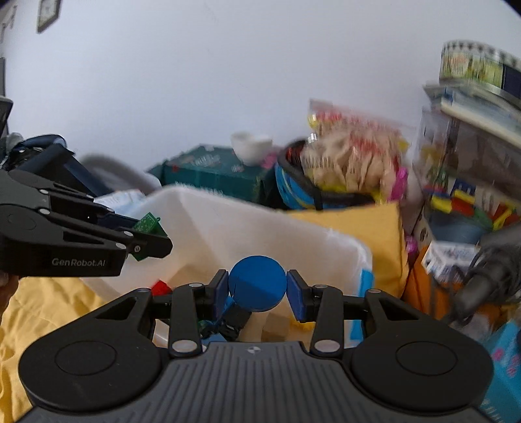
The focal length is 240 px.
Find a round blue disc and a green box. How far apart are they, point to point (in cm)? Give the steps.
Round blue disc: at (257, 282), depth ≈ 12.8 cm
Green box: at (212, 168), depth ≈ 55.0 cm
Offset across the image ≈ 18.5 cm
Depth offset = 55.0 - 12.8 = 42.2 cm
Total distance = sqrt(offset across the image^2 + depth offset^2) = sqrt(18.5^2 + 42.2^2) = 46.1 cm
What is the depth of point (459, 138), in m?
0.27
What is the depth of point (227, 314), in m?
0.30
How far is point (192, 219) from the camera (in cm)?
33.3
